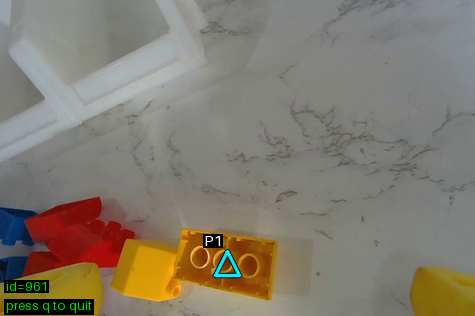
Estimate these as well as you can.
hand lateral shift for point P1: 1.8 centimeters to the left
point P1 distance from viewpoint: 18.6 centimeters
